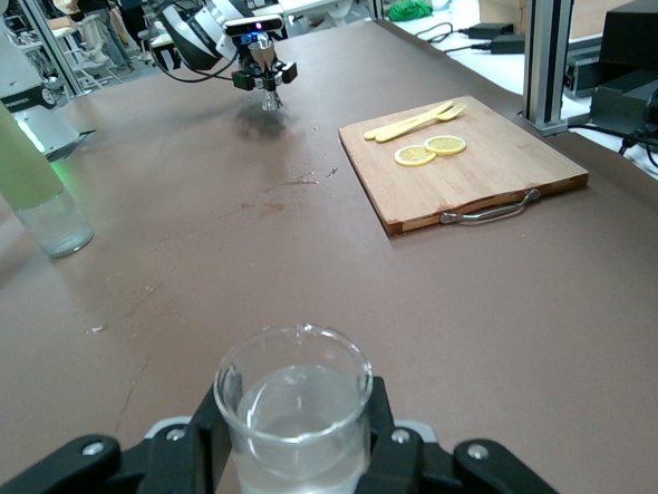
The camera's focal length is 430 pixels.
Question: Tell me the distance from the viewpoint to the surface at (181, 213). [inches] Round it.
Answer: 26

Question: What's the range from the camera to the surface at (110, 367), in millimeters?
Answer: 419

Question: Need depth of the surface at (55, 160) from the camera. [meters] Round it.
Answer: 1.01

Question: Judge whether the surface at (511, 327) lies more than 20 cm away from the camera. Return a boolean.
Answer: True

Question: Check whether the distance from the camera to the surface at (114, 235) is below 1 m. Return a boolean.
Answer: True

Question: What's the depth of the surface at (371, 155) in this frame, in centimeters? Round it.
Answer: 63

